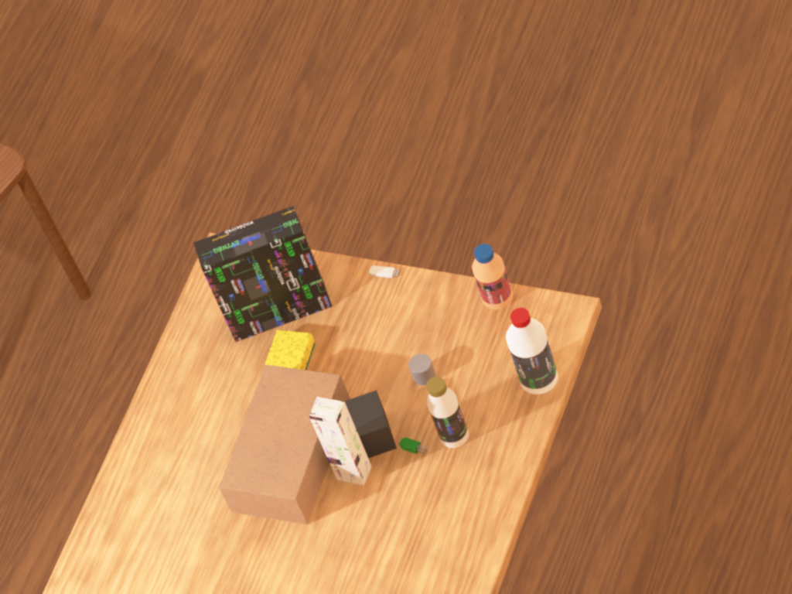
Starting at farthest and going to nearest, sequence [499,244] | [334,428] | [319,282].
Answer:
1. [499,244]
2. [319,282]
3. [334,428]

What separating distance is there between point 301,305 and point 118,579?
0.55 metres

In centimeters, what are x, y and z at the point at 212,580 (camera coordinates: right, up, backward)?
(-28.5, -43.9, -408.1)

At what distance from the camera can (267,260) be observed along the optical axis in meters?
4.20

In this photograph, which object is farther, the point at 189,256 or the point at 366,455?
the point at 189,256

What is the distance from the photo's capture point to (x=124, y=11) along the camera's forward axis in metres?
6.06

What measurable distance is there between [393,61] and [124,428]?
1731mm

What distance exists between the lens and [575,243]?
5.40 m

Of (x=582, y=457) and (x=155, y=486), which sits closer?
(x=155, y=486)

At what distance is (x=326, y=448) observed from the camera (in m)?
4.06

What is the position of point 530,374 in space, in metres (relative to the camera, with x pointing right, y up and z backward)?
(0.211, -0.121, -4.108)

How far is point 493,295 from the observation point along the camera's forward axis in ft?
13.88

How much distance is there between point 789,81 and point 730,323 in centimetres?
62.0

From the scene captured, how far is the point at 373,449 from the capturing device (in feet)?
13.56

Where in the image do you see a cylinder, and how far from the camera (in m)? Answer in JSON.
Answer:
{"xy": [421, 368], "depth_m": 4.182}

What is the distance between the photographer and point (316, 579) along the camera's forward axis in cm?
404.2

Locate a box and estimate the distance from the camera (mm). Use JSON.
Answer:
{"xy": [340, 440], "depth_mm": 4021}

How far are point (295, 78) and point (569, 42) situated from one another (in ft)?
2.01

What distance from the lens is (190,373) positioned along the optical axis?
4.32 m
